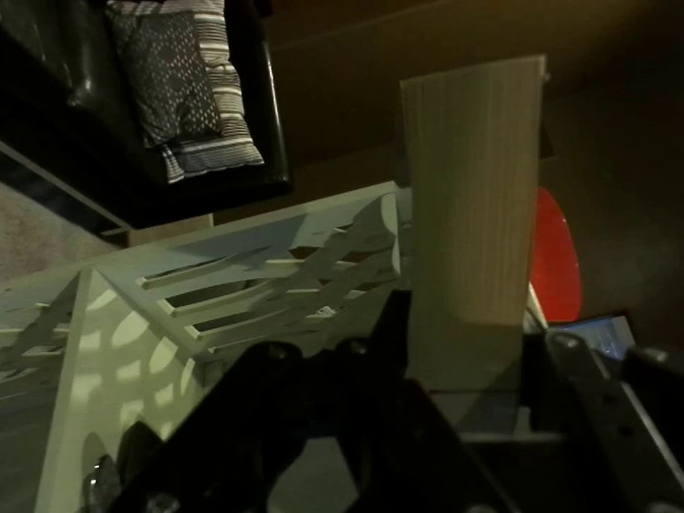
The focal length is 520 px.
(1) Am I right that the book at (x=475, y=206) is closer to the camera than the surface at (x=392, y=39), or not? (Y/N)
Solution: Y
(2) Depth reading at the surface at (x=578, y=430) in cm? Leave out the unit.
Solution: 9.8
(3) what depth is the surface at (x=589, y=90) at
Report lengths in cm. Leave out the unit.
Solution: 279.0
